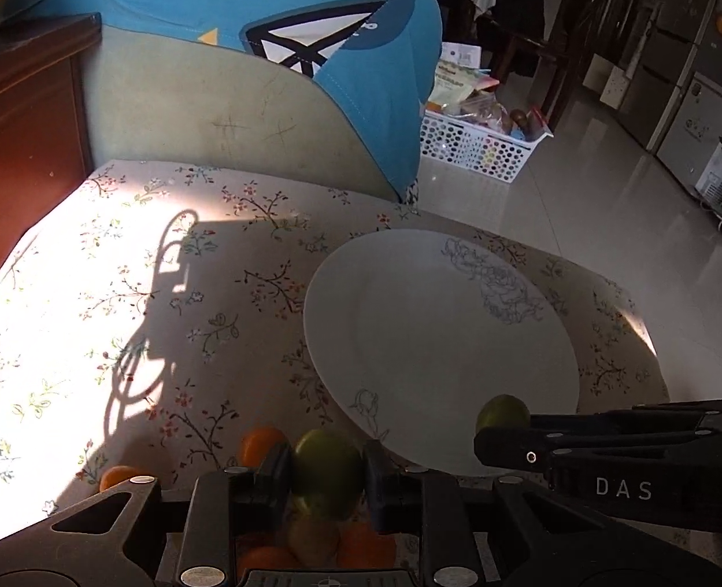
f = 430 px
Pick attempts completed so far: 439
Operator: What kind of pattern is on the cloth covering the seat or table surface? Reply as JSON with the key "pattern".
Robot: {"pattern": "floral"}
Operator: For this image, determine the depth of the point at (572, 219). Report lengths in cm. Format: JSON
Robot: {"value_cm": 126.6}
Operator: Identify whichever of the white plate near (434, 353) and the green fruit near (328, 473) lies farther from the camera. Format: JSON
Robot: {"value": "white plate"}
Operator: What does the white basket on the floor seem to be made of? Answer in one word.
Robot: Plastic
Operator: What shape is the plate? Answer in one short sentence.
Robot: The plate is round.
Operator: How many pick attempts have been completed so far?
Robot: 439 pick attempts
